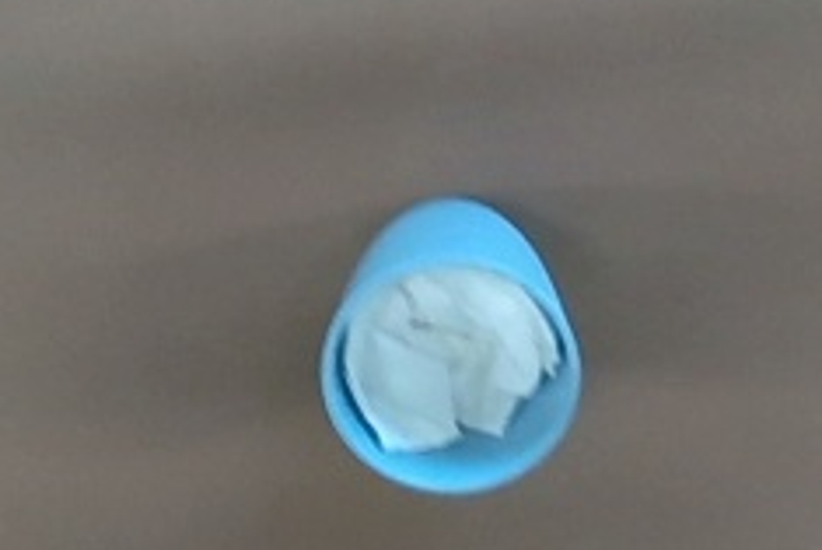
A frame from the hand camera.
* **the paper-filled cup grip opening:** 8.6 centimeters
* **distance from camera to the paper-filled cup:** 43.1 centimeters
